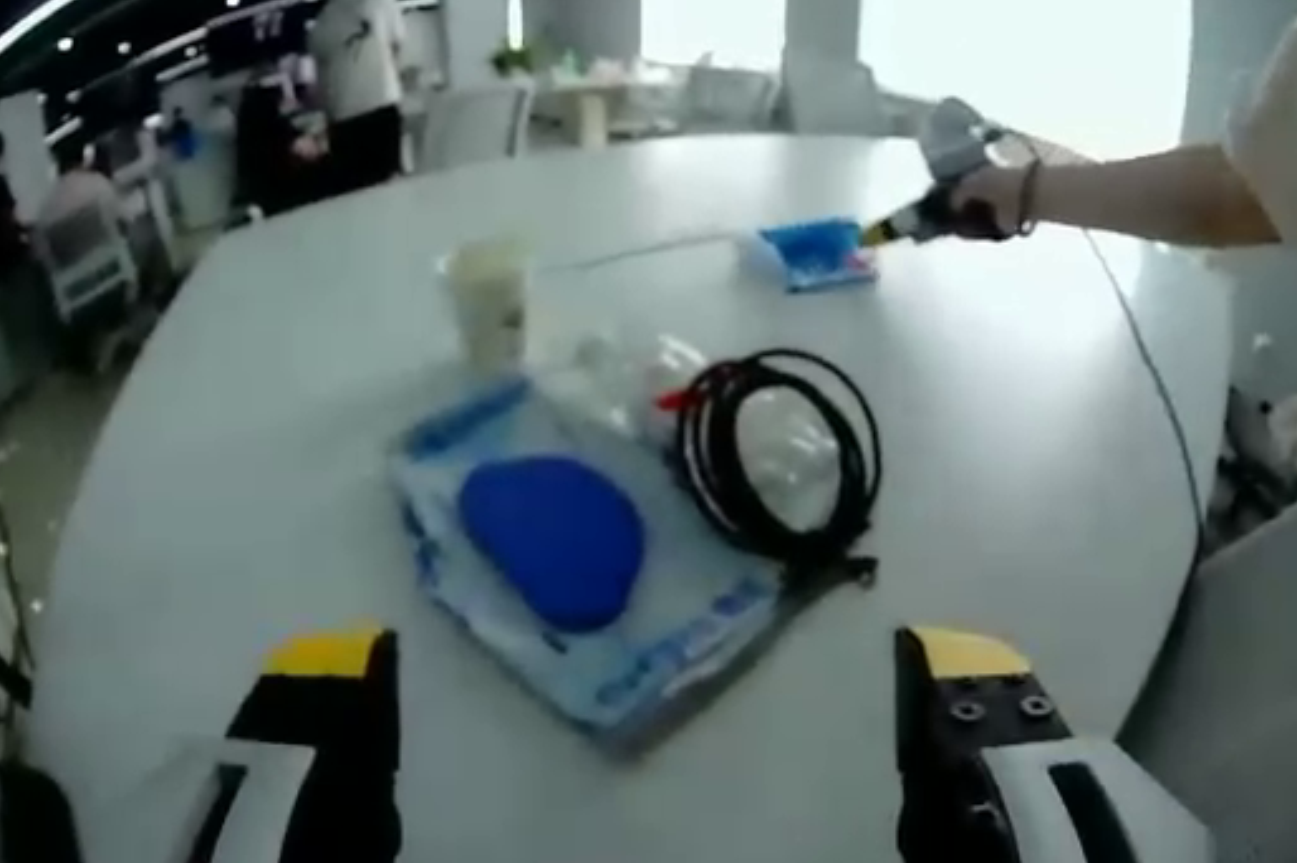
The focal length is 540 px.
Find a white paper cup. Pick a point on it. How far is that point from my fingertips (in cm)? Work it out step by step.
Where the fingertips would meet: pixel (631, 615), depth ≈ 12.4 cm
White paper cup: pixel (500, 258), depth ≈ 35.5 cm
Ahead = object depth − fingertip depth = 35.5 − 12.4 = 23.1 cm
Right of the fingertips ≈ -9.5 cm
Down from the fingertips ≈ -15.5 cm
Straight-line distance = √(ahead² + right² + down²) = √(23.1² + (-9.5)² + (-15.5)²) = 29.4 cm
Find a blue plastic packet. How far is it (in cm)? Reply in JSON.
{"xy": [818, 251], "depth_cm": 50.9}
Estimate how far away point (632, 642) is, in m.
0.20
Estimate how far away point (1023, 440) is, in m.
0.31
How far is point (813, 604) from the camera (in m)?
0.22
